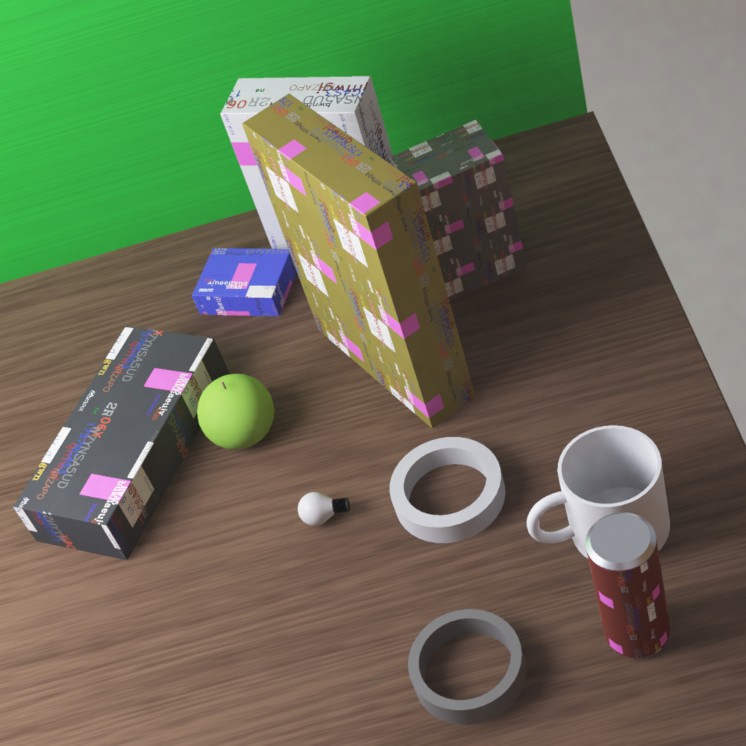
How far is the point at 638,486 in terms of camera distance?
1.286 m

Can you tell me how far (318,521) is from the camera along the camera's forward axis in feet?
4.374

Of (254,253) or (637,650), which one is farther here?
(254,253)

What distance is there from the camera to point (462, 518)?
1.287 metres

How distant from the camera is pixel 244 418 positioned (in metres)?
1.389

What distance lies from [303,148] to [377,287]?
13.7 centimetres

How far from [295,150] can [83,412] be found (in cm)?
35.5

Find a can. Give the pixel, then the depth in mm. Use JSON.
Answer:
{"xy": [629, 584], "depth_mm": 1102}

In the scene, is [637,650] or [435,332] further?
[435,332]

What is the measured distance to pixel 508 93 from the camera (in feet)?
5.724

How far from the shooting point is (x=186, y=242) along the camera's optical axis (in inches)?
65.62

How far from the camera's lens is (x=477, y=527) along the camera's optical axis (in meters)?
1.298

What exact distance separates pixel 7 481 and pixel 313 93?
0.495 metres

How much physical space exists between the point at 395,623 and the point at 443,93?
0.722 metres

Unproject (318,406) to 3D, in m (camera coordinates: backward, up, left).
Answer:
(-1.450, -0.033, 0.053)

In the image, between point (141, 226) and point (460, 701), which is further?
point (141, 226)

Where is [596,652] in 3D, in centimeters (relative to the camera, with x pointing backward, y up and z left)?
(-119.6, -22.7, -18.2)

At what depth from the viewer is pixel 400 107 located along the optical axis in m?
1.733
